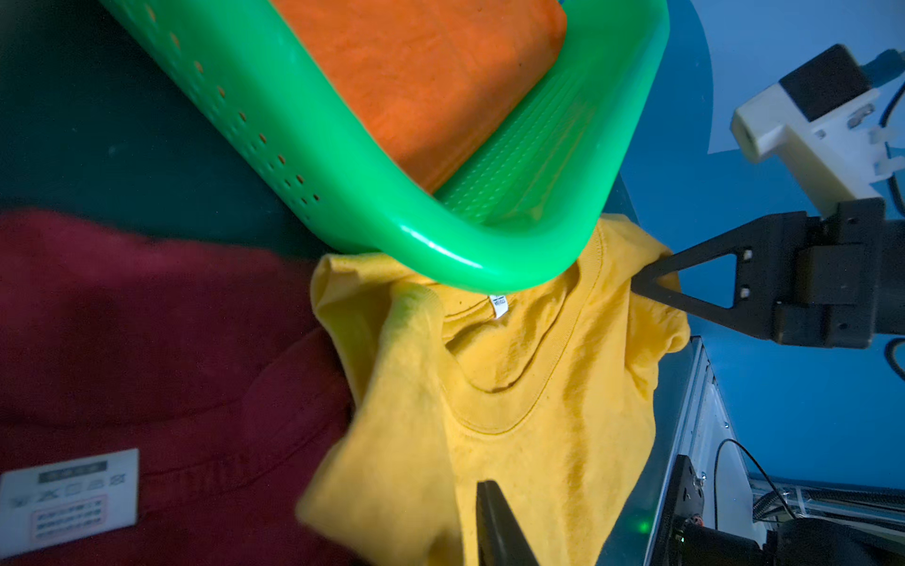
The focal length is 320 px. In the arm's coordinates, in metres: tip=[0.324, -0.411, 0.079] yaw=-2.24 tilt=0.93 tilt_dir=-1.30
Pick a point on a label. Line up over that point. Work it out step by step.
Label: at (497, 307)
Where the gripper would land: (372, 443)
Offset right in the picture: about 0.070 m
Offset up in the picture: about 0.061 m
Picture right, in the arm's axes = (cos(yaw), sin(yaw)) = (cos(-2.24), sin(-2.24)) = (-0.620, -0.784)
Picture up, in the arm's axes = (-sin(yaw), cos(yaw)) = (0.784, -0.620)
Move = offset right * picture right + offset up * picture up = 0.070 * (-0.620, -0.784) + 0.061 * (0.784, -0.620) = (0.004, -0.093) m
Target = tip + move = (0.324, -0.411) + (0.004, -0.093) = (0.328, -0.504) m
Distance to move = sqrt(0.004^2 + (-0.093)^2) = 0.093 m
Lined up already (within 0.02 m)? 0.093 >= 0.02, so no
